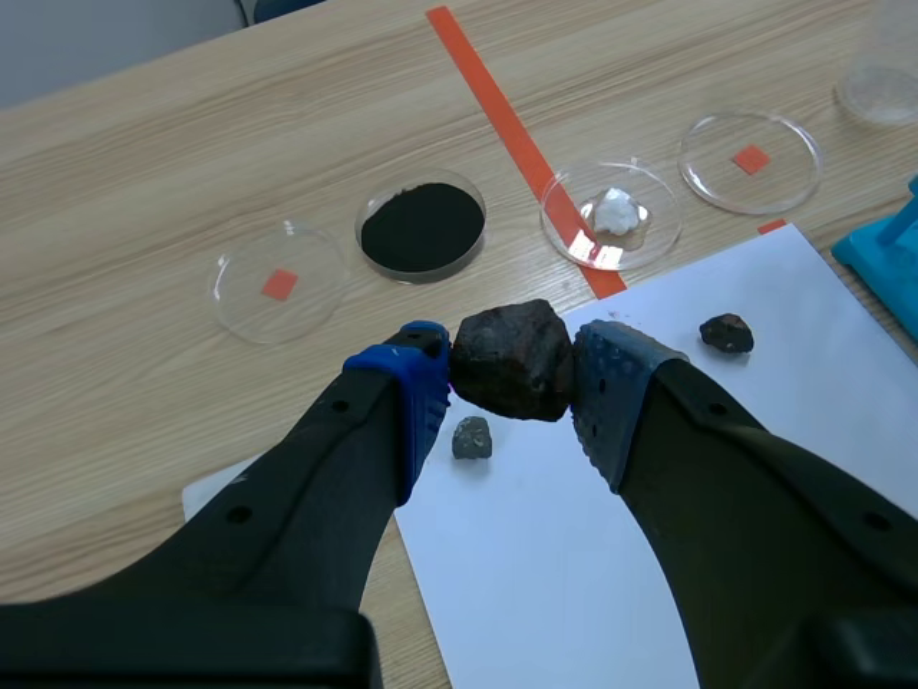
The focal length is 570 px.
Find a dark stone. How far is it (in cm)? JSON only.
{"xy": [511, 358], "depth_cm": 13.8}
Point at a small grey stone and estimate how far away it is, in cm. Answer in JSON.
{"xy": [474, 434], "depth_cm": 29.5}
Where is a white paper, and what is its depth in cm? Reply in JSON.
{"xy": [547, 594], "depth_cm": 27.5}
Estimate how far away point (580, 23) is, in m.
0.464
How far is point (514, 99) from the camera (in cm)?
43.2
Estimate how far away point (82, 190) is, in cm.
43.1
